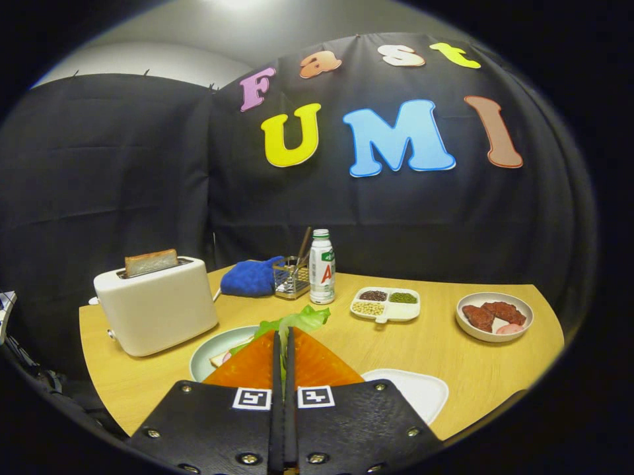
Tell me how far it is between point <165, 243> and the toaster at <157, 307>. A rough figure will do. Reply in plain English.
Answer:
A straight line from point <165, 243> to the toaster at <157, 307> would be 33 inches long.
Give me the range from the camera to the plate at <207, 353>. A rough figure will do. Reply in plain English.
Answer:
In this image, the depth of the plate at <207, 353> is roughly 11 inches.
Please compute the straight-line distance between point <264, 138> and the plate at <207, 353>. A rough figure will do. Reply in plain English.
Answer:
The 3D distance between point <264, 138> and the plate at <207, 353> comes to 37 inches.
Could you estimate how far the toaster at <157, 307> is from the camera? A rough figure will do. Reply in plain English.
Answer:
The scene depth at the toaster at <157, 307> is 11 inches.
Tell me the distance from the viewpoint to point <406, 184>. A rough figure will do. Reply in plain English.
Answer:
The scene depth at point <406, 184> is 24 inches.
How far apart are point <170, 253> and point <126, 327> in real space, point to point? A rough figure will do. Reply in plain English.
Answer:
The real-world distance between point <170, 253> and point <126, 327> is approximately 8 inches.
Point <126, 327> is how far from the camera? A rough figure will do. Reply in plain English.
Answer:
Point <126, 327> sits 8 inches from the camera.
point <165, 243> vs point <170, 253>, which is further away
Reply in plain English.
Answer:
Seen from the camera, of point <165, 243> and point <170, 253> the further one is point <165, 243>.
